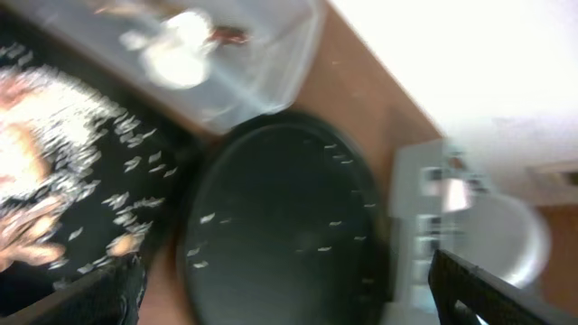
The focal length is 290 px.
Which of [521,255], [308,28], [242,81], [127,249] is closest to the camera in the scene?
[127,249]

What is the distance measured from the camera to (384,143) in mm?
600

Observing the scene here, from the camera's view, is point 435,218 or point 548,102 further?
point 548,102

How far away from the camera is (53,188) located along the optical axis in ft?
0.79

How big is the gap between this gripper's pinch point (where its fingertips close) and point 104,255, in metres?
0.23

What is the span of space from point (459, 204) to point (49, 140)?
23.16 inches

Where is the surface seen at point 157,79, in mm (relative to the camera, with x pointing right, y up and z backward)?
(-137, 87, -304)

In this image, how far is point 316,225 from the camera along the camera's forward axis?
0.43 metres

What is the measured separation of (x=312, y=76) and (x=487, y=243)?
0.42 metres

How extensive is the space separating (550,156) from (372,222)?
58.8 cm

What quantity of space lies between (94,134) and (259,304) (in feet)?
0.83

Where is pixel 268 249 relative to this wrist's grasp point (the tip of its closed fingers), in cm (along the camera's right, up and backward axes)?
(-2.5, -7.4, -27.2)

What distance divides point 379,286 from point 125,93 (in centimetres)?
45.6

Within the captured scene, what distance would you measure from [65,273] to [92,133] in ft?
0.40

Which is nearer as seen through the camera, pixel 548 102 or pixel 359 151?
pixel 359 151

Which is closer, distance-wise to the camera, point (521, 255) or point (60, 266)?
point (60, 266)

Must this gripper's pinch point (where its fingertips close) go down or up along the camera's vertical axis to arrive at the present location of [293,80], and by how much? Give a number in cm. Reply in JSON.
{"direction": "up", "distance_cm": 12.0}

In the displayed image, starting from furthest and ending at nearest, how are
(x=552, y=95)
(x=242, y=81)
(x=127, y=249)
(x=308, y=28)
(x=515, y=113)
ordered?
1. (x=515, y=113)
2. (x=552, y=95)
3. (x=242, y=81)
4. (x=308, y=28)
5. (x=127, y=249)

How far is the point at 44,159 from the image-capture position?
9.47 inches

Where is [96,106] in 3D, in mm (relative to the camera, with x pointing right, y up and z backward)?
(-182, 53, -273)

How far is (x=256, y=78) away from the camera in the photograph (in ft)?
1.33

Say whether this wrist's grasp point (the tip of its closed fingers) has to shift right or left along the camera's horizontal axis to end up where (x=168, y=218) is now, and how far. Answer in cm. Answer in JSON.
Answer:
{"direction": "left", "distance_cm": 12.2}

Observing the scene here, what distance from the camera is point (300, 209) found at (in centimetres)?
41.3

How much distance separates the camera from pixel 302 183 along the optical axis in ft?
1.40

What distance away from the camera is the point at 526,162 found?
30.91 inches

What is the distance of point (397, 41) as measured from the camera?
60.7 cm

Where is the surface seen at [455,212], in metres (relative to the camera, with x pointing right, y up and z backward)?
(0.312, -0.092, -0.548)
